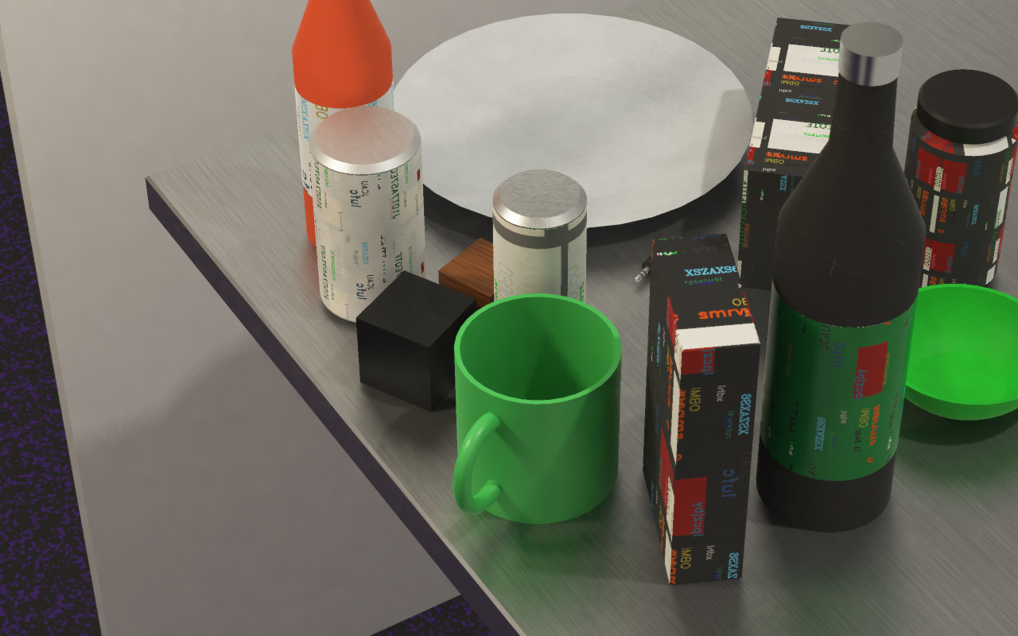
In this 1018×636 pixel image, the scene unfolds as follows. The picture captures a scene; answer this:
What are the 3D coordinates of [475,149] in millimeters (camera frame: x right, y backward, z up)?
(-22, -1574, 112)

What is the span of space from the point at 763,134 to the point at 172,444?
0.79 metres

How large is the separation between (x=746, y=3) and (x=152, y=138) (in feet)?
1.56

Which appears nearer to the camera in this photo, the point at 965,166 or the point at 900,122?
the point at 965,166

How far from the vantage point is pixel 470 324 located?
1309 mm

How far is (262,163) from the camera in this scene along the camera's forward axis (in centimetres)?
157.2

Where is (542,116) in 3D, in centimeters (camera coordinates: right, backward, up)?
(2.3, -160.2, 13.6)

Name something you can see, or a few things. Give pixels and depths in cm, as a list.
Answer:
- mug (541, 437): 127.3 cm
- bowl (964, 352): 141.6 cm

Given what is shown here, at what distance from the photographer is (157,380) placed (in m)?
1.99

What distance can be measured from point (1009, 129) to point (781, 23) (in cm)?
20.0

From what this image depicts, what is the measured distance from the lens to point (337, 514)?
221.4 centimetres

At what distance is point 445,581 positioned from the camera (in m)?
2.36

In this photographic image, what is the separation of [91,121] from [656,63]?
45.3cm

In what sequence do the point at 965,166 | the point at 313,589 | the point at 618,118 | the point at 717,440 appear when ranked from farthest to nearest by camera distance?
the point at 313,589 > the point at 618,118 > the point at 965,166 > the point at 717,440

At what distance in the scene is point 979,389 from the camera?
139.1 centimetres

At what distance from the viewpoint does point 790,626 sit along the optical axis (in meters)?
1.26

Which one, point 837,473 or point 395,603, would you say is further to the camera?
point 395,603

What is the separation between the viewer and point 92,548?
2068 mm
